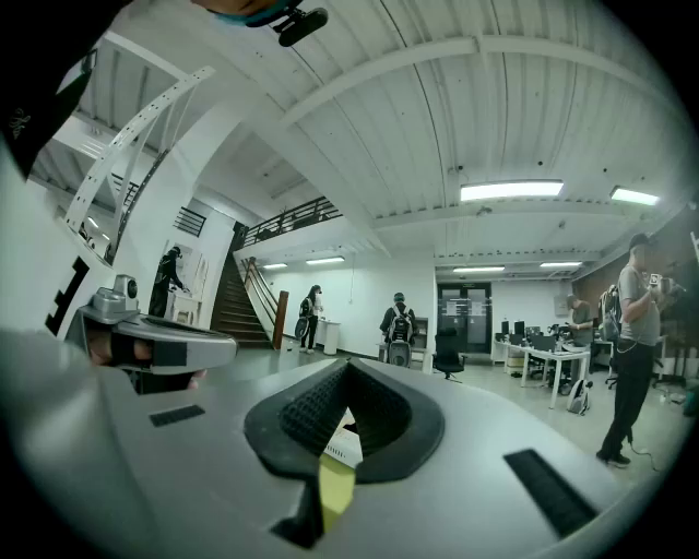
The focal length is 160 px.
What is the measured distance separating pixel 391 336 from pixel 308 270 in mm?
3499

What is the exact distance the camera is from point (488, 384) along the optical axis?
2.338 m

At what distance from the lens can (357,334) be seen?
3.868 meters

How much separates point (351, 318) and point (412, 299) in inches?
60.83

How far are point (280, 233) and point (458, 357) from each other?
564.1 cm

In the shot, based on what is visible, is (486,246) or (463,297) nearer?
(486,246)

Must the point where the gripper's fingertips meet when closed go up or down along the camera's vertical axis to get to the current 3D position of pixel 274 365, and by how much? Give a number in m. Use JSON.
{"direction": "down", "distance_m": 1.294}

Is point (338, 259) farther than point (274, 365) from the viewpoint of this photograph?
Yes

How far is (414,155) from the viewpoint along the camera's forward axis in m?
1.507

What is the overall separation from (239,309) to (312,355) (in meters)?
2.208

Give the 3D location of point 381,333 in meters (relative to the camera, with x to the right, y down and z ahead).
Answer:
(0.753, 1.211, 3.621)

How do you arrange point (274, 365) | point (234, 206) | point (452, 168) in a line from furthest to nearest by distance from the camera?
point (234, 206) > point (274, 365) > point (452, 168)

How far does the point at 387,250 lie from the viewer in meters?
3.547

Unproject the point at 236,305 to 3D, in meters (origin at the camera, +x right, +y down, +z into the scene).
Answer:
(-2.902, 0.644, 3.793)

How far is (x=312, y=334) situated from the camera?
3776 millimetres

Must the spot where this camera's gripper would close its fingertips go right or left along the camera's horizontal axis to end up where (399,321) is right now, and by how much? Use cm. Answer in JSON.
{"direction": "right", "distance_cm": 80.8}

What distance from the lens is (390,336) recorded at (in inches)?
100.29

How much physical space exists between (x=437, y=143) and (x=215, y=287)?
3.691 meters

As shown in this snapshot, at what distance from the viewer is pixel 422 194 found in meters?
2.084

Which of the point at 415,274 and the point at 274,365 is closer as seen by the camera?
the point at 274,365

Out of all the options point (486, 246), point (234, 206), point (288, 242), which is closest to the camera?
point (486, 246)

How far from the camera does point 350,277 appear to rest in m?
4.383

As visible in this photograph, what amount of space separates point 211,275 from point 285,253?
2.510m

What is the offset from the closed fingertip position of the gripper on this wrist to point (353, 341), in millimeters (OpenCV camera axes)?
(123, 1425, 3767)

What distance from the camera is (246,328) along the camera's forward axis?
10.907 ft

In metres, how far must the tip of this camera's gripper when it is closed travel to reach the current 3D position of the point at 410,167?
2.232

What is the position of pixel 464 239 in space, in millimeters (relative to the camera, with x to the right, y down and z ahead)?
(2405, -843, 2967)
